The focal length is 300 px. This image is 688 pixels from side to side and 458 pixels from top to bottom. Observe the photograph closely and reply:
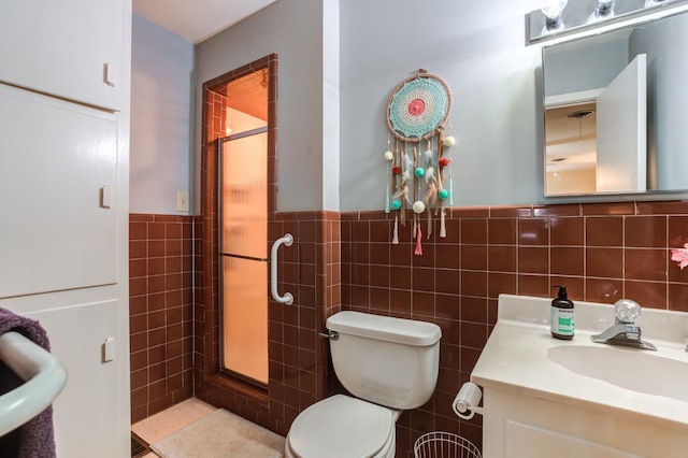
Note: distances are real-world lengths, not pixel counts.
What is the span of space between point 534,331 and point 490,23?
1241mm

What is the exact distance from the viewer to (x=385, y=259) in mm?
1509

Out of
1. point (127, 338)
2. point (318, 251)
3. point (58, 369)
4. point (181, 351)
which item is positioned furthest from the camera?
point (181, 351)

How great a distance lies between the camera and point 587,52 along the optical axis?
111 centimetres

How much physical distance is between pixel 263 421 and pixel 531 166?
1880mm

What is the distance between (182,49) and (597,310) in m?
2.66

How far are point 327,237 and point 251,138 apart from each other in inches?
35.7

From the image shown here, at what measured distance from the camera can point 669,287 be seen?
39.4 inches

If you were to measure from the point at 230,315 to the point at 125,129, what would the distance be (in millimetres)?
1320

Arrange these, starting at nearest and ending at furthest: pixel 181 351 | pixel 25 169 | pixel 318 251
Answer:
pixel 25 169
pixel 318 251
pixel 181 351

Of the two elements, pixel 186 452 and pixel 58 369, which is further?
pixel 186 452

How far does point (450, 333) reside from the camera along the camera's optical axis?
4.38 ft

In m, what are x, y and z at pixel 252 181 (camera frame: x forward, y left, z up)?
(1.95, 0.59, 0.31)

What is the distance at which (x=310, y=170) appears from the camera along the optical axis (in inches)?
62.1

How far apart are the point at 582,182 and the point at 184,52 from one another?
7.86 feet

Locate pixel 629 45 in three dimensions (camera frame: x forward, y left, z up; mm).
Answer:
(1054, -988, 635)

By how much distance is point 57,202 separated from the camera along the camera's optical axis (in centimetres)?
98

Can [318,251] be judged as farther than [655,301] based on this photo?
Yes

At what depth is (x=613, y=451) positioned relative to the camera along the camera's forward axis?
2.11 ft

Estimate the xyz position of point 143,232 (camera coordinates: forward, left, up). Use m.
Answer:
(1.84, 1.21, -0.02)

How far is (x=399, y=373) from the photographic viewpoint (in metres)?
1.26

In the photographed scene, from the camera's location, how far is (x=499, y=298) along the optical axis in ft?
4.04
